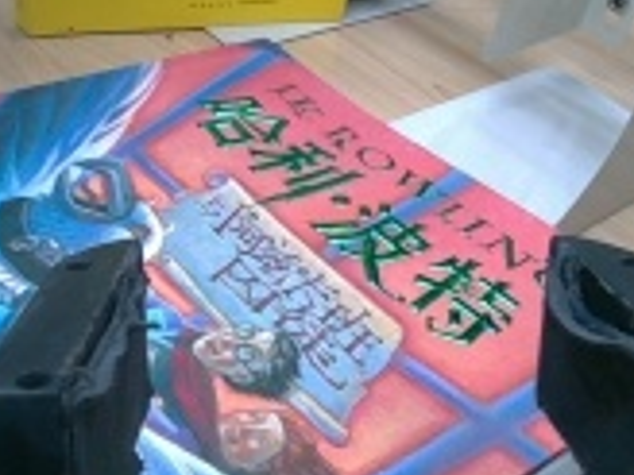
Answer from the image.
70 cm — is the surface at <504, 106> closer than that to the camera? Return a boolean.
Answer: True
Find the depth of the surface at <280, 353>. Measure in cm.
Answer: Roughly 17.3 cm
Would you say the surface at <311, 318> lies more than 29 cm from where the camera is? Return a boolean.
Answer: False
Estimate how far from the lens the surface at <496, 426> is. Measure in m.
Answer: Roughly 0.165 m
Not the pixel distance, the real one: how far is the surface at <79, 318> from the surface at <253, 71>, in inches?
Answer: Roughly 7.4 in
